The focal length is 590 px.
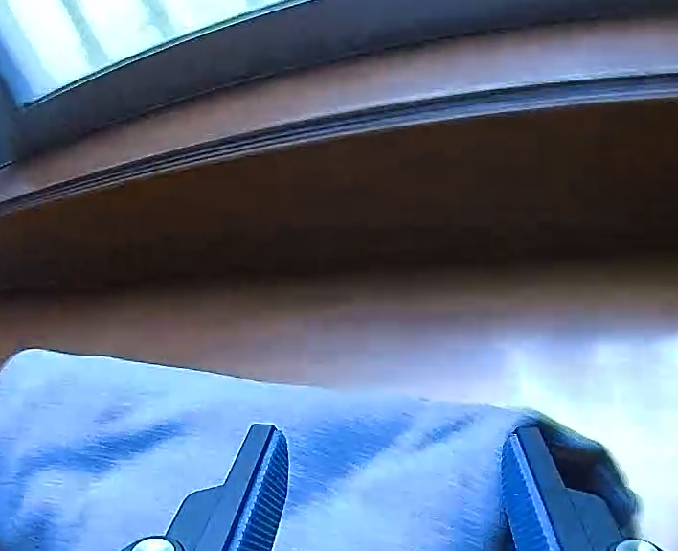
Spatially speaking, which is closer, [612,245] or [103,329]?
[612,245]

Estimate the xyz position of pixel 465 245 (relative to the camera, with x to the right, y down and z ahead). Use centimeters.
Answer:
(7.3, -1.7, 33.7)

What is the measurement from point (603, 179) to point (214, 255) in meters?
0.26

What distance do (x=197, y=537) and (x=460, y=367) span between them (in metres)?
0.22

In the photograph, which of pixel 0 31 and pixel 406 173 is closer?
pixel 406 173

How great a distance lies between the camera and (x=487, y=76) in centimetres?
29.9

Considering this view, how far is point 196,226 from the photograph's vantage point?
1.285 ft

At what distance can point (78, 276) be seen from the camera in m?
0.48

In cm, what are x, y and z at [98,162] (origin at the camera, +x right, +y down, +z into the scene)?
(-18.8, -8.7, 42.7)

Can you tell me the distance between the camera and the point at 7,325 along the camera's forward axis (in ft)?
1.66

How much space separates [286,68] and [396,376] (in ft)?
0.76

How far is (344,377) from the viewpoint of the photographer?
1.024ft

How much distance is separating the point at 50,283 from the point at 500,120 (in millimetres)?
422

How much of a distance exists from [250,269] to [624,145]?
10.03 inches

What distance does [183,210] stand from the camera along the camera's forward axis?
0.38 meters

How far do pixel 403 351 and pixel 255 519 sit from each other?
0.22m

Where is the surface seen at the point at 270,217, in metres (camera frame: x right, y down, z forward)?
(-0.043, -0.036, 0.366)

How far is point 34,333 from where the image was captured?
0.47m

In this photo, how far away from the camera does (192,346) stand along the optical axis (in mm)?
376

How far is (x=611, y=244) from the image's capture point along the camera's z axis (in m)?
0.30
